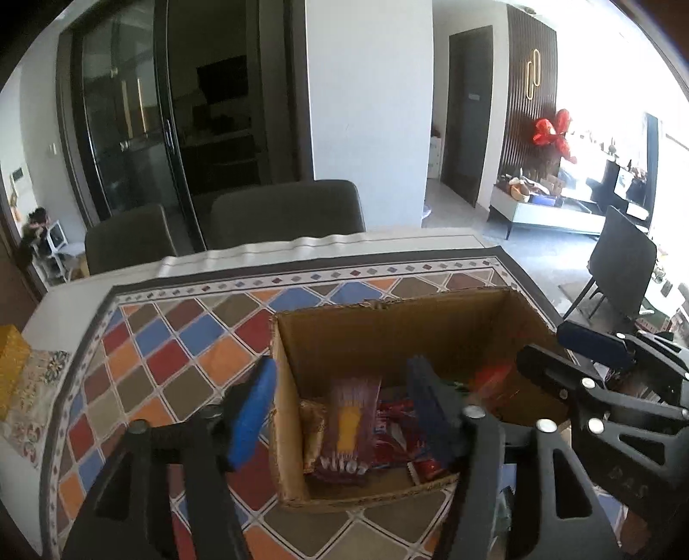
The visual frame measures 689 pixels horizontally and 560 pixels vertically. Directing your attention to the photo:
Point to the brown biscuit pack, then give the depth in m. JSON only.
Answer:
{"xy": [351, 424], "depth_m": 0.216}

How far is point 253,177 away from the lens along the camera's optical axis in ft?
9.249

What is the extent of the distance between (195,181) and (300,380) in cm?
334.6

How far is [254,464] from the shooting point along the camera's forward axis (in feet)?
0.778

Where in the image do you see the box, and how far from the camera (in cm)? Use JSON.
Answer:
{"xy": [431, 328], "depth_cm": 23.6}

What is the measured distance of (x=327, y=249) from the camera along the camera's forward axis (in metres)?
0.554

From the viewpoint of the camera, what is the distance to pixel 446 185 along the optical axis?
3.033 m

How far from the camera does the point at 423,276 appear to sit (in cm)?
47.6

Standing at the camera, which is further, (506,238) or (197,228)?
(506,238)

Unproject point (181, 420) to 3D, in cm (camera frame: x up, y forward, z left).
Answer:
(-16.4, 26.8, 20.6)

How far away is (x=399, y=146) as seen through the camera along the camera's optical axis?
1.141 m

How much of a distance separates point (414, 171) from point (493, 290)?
1.217m

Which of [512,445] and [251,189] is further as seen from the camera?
[251,189]

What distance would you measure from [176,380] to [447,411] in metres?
0.370

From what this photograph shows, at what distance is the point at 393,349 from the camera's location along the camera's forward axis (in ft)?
0.816

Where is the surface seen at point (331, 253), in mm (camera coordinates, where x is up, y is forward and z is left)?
(83, 541, 19)

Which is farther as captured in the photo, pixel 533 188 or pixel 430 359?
pixel 533 188

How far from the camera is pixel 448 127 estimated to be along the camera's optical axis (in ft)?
8.663

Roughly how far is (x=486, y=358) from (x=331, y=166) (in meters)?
1.154
